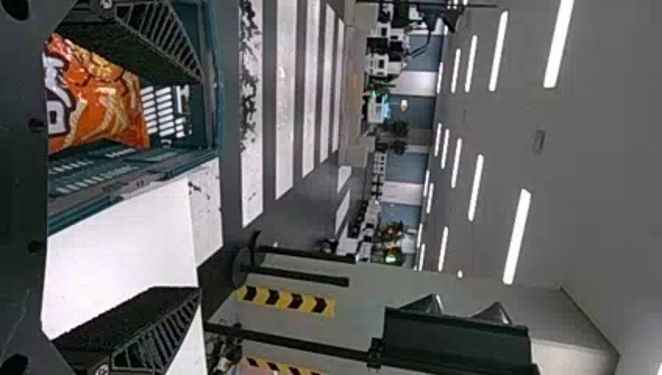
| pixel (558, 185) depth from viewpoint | 127 in |
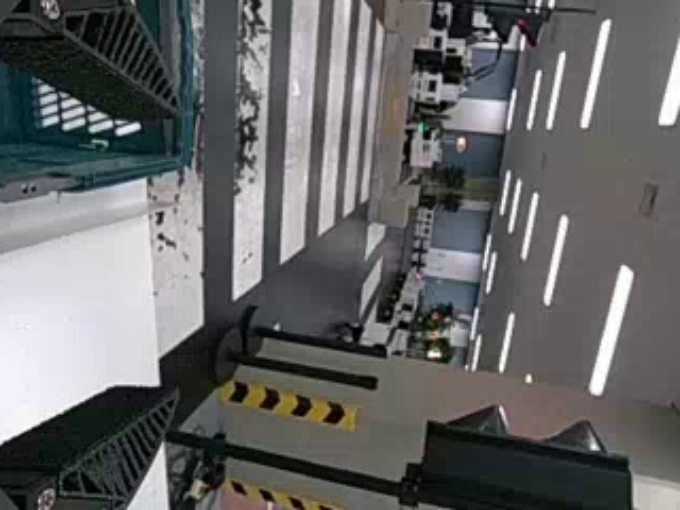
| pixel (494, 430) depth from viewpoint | 71 in |
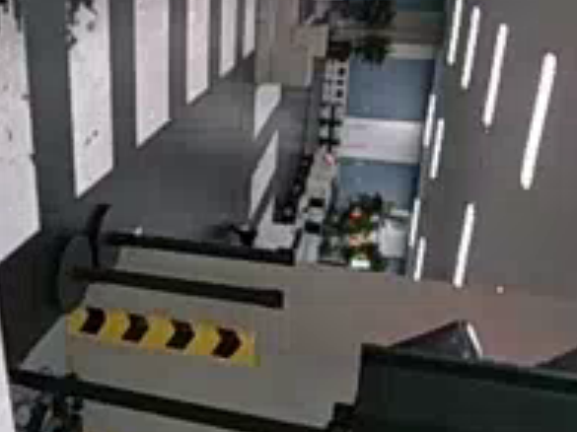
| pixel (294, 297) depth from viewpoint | 118 in |
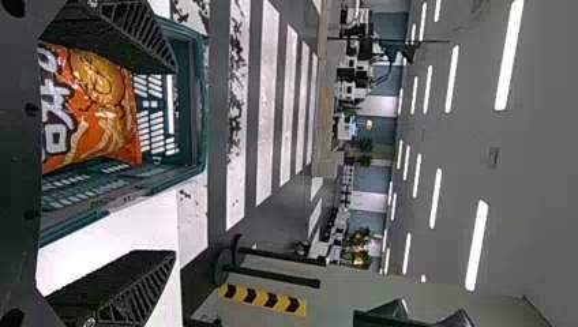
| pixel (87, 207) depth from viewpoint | 11 in |
